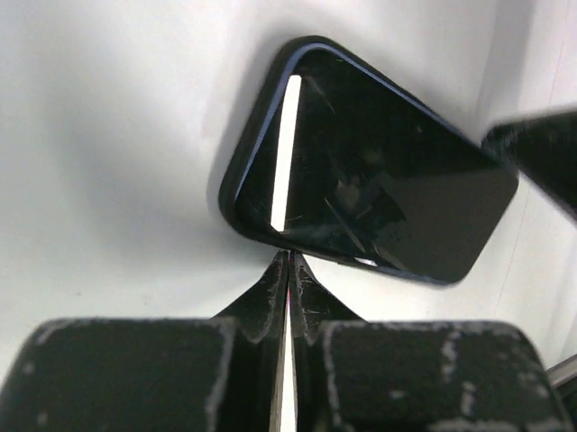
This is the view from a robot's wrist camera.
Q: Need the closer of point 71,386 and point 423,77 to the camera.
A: Point 71,386.
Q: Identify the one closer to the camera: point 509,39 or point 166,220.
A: Point 166,220.
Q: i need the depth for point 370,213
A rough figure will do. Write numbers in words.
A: Sixteen centimetres.
